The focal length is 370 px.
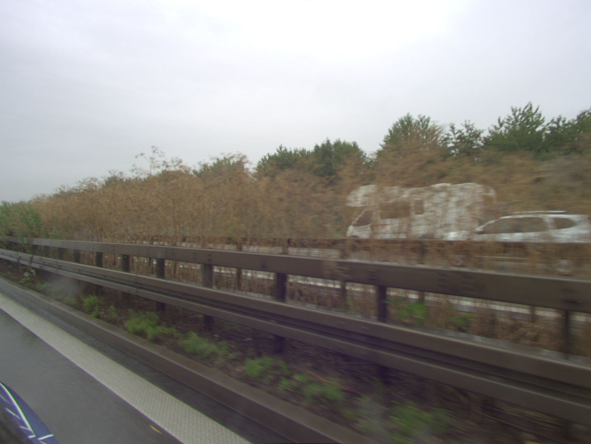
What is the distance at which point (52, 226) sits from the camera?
1194 cm

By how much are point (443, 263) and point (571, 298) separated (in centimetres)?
104

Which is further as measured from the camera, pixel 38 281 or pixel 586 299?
pixel 38 281

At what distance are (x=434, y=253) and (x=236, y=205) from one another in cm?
356

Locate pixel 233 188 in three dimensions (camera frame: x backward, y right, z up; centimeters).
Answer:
(-565, -94, 50)

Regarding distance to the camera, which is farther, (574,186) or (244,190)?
(244,190)

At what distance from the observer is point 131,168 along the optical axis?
8.42 meters

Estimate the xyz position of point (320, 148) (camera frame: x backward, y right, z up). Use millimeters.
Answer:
(-42286, 2859, 8155)

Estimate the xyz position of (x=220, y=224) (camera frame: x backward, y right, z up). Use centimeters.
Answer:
(-637, -128, -5)

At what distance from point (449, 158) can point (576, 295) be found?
180 centimetres

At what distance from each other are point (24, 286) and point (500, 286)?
1041 cm

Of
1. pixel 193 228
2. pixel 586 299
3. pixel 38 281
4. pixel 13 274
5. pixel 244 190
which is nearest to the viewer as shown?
pixel 586 299

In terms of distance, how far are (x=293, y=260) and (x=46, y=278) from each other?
7.77 m

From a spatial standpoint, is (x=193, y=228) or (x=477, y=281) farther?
(x=193, y=228)

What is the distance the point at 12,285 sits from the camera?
348 inches

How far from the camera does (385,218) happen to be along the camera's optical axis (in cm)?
408

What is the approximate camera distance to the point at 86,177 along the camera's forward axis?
31.8ft

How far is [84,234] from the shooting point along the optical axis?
37.1 ft

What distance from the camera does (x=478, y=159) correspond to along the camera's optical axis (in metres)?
28.7

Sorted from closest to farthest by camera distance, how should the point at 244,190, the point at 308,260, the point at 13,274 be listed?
1. the point at 308,260
2. the point at 244,190
3. the point at 13,274

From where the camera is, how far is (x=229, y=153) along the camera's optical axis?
20.4 feet

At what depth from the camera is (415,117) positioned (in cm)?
326

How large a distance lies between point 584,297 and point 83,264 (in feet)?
40.9
